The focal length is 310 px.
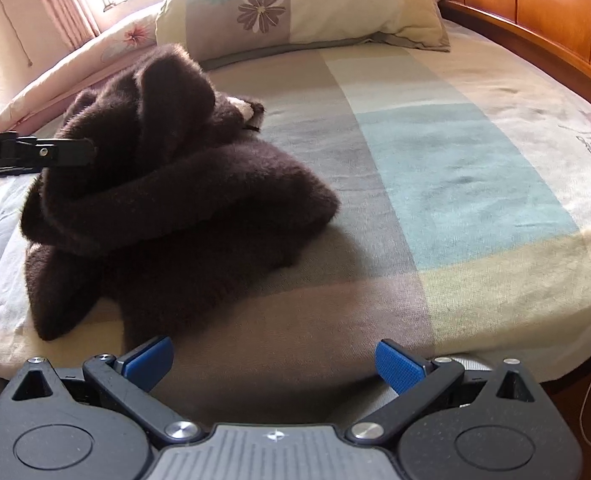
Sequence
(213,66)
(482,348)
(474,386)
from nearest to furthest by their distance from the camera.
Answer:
(474,386) < (482,348) < (213,66)

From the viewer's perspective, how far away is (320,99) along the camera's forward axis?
0.405 meters

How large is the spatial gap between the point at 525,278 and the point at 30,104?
1404mm

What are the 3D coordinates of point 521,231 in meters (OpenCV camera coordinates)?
(0.186, -0.011, 0.209)

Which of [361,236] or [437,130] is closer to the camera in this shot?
[361,236]

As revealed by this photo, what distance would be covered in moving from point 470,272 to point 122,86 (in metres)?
0.277

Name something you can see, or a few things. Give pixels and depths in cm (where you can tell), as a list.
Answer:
- flowered pillow [298, 9]: 51.6 cm
- dark brown fuzzy garment [168, 196]: 18.7 cm
- orange wooden headboard [540, 22]
- bed sheet [455, 179]: 26.0 cm

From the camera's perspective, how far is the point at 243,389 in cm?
18.6

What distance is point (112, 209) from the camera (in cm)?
17.2

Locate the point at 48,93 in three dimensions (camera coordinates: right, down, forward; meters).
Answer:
(-0.857, -0.549, 0.770)

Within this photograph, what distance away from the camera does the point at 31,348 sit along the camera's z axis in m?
0.227

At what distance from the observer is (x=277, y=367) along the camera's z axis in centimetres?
18.8

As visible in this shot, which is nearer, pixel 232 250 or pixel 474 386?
pixel 474 386

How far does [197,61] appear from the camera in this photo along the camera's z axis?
0.607m

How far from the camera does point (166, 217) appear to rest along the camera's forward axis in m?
0.187

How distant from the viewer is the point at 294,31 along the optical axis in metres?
0.548

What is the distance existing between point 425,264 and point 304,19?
570 mm

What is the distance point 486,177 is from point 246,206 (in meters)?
0.222
